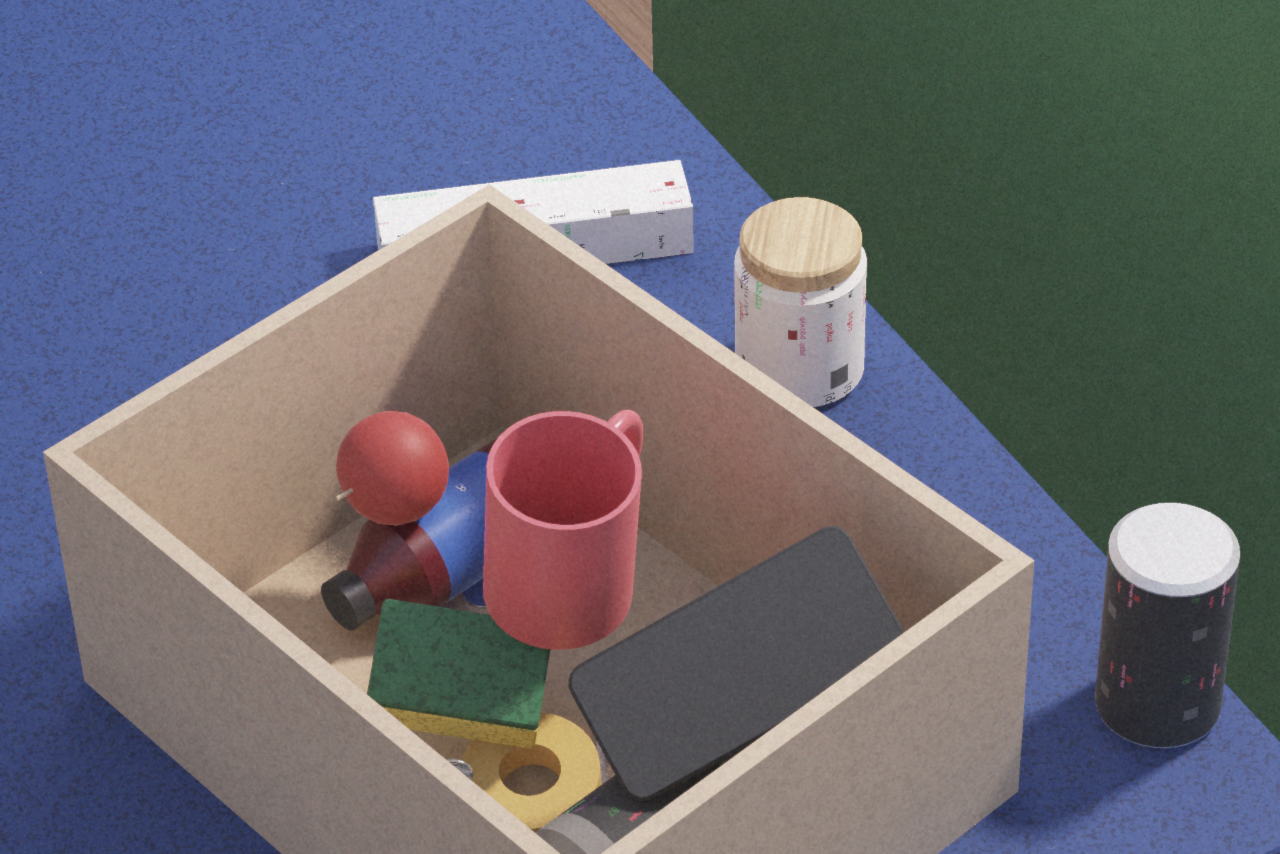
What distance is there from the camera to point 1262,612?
8.650 ft

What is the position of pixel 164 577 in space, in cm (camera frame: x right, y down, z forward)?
(-23.5, 7.4, 187.5)

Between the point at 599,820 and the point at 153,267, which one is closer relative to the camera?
the point at 599,820

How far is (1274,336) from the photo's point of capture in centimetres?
248.6

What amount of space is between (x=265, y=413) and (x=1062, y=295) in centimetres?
88.6

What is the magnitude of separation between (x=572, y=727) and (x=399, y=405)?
0.23m

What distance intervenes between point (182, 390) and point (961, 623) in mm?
425

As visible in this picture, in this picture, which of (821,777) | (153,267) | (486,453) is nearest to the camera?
(821,777)

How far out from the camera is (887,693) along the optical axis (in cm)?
180.5

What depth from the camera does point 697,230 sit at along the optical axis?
7.505 feet

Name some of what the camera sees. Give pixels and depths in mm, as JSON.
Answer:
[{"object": "phone", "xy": [732, 663], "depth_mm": 1866}, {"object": "can", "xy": [1166, 624], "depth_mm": 1909}]

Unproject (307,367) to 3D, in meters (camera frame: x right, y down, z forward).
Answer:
(-0.176, -0.032, 2.011)

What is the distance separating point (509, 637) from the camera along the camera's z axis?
6.364 feet

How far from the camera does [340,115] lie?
2375mm

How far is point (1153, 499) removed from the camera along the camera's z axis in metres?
2.72

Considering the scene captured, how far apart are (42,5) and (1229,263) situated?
2.610ft

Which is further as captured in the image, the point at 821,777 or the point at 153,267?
the point at 153,267

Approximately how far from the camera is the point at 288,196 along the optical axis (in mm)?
2319
